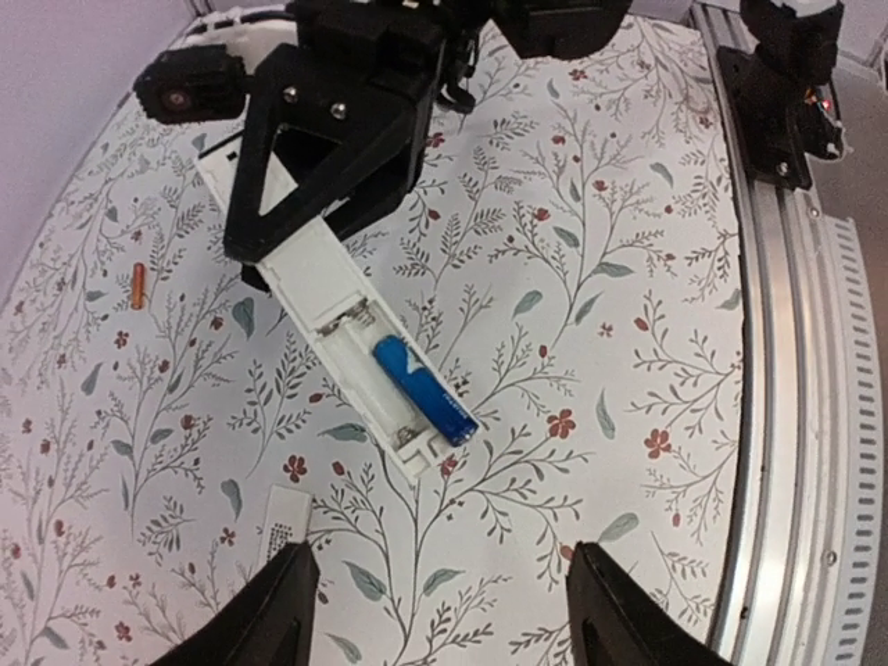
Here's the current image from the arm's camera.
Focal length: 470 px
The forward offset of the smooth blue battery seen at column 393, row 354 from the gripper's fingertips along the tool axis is 72 millimeters.
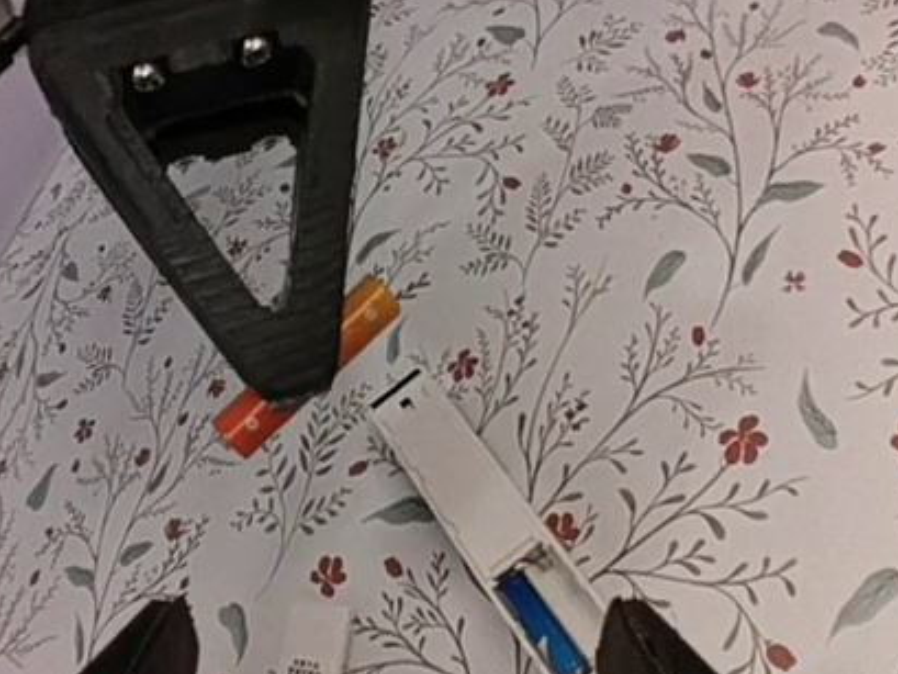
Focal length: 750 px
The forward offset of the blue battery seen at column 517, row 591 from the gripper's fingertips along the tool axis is 98 millimeters.
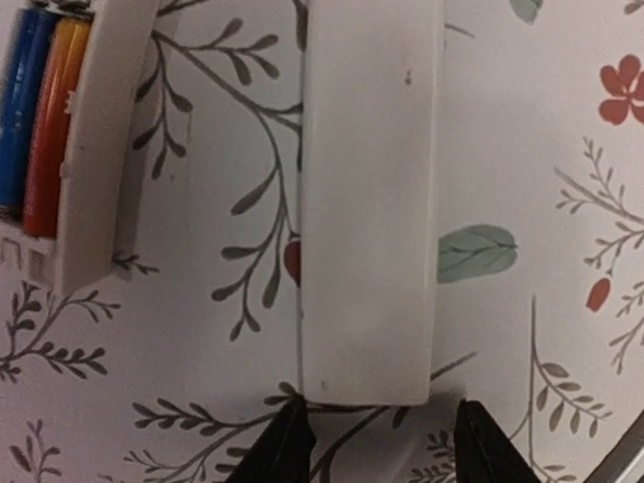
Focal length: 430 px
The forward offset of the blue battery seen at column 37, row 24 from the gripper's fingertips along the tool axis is 11 millimeters.
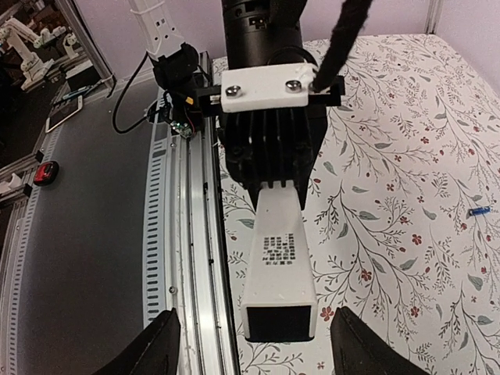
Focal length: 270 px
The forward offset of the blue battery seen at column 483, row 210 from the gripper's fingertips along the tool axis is 210 millimeters.
